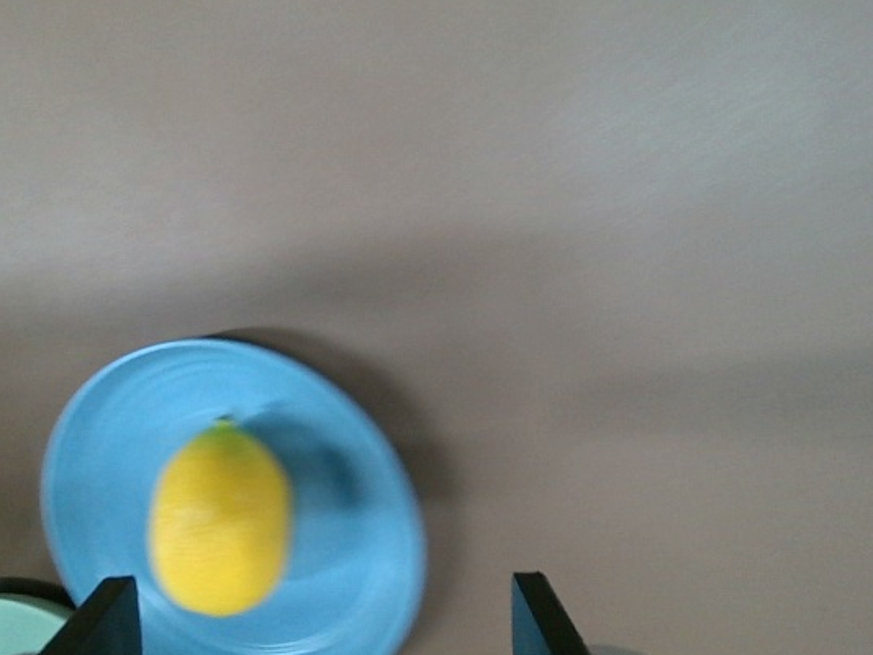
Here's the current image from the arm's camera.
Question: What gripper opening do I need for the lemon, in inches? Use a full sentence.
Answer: The physical width of the lemon comes out to 2.4 inches.

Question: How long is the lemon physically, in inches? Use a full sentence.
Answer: Judging from the image, the lemon is about 3.5 inches long.

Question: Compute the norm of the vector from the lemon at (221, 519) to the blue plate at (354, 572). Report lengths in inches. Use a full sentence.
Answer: The actual distance between the lemon and the blue plate is close to 3.2 inches.

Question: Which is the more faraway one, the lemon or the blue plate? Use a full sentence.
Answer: Between the lemon and the blue plate, the object deeper in the scene is the blue plate.

